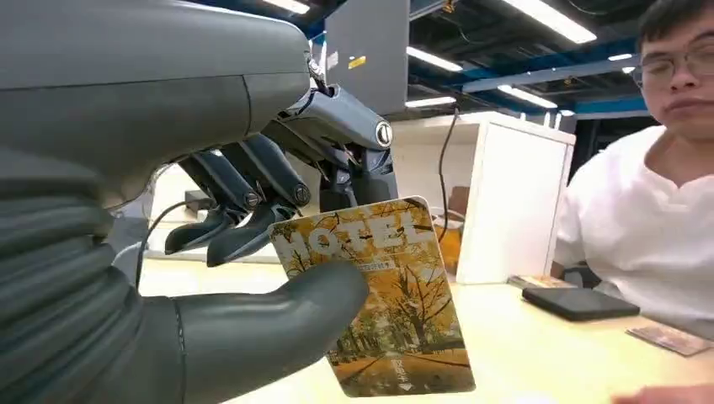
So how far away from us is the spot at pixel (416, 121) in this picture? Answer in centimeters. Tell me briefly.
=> About 64.5 cm from the camera.
